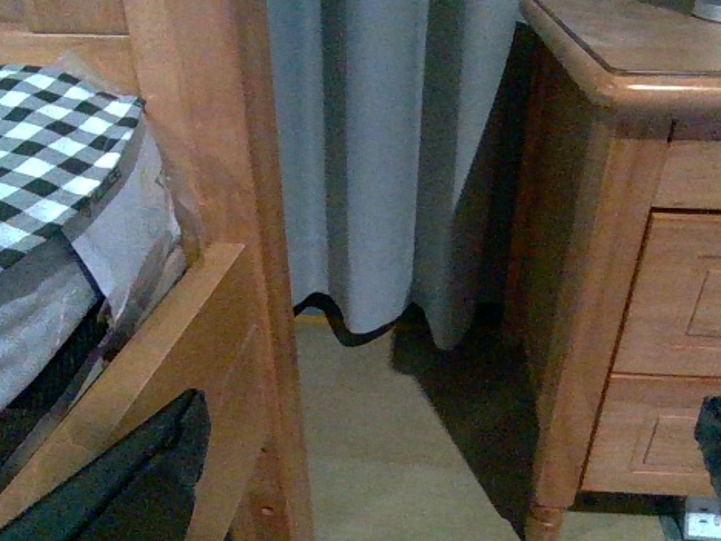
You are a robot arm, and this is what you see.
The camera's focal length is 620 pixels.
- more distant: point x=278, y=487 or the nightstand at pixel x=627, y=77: point x=278, y=487
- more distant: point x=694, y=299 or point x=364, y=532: point x=364, y=532
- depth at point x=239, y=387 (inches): 15.3
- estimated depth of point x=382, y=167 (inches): 30.7
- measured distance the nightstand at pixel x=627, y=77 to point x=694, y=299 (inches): 6.8
